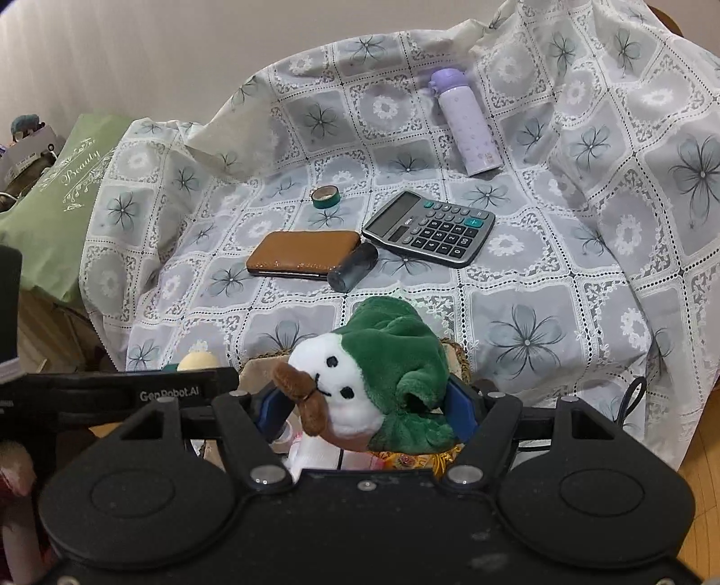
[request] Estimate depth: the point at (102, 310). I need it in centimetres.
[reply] 40.6
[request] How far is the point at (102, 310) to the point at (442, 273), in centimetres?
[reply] 50.0
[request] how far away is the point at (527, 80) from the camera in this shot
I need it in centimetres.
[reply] 42.4
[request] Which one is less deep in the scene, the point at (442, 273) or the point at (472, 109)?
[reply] point at (442, 273)
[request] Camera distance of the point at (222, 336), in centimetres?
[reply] 37.2
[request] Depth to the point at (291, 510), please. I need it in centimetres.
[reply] 4.7
